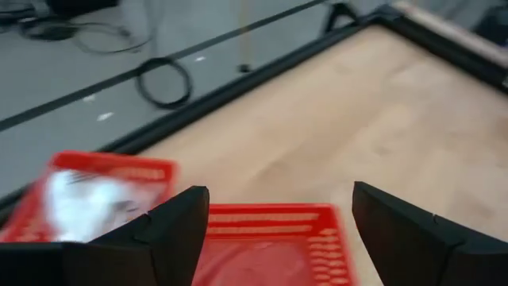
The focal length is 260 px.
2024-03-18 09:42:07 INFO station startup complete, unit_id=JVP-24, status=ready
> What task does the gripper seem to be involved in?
It seems to be moving or sorting items between containers on a table.
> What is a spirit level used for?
It is used to check whether a surface is perfectly horizontal or vertical.
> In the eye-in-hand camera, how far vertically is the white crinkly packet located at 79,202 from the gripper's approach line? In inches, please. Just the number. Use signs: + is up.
-1.7
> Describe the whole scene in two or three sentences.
Two dark gripper fingers reach in from the bottom of a blurry view over a light wooden surface with a black edge. Two red baskets sit on the surface, and the one on the left holds something whitish. Beyond the edge there is a grey floor with dark cables on it.
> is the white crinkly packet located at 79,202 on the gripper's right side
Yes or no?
no
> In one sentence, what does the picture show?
It shows a gripper's view of red plastic baskets on a pale wooden tabletop with a black border.
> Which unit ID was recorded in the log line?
JVP-24
